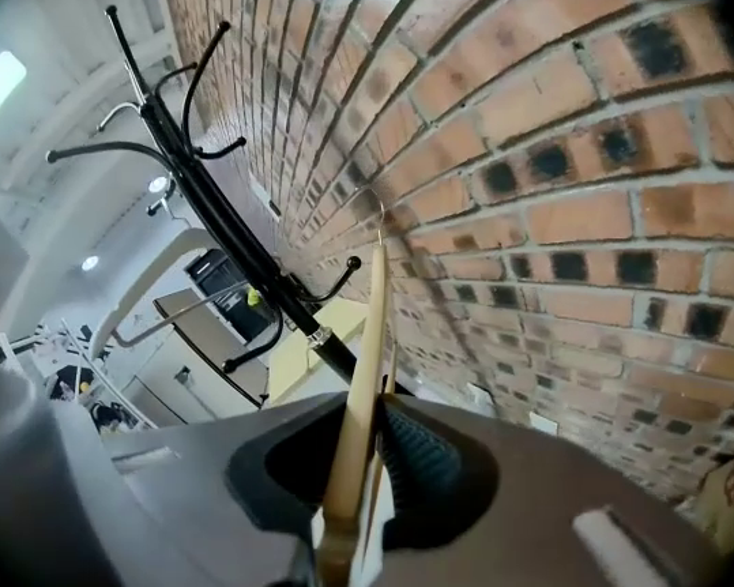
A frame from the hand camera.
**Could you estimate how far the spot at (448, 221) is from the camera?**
11.6 in.

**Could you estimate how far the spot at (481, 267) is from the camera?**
12.0 in.

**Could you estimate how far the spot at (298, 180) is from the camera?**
23.4 in.

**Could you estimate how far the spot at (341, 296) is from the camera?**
54.6 in.

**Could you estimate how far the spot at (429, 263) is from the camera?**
16.0 in.

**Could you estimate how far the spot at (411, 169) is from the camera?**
10.8 in.

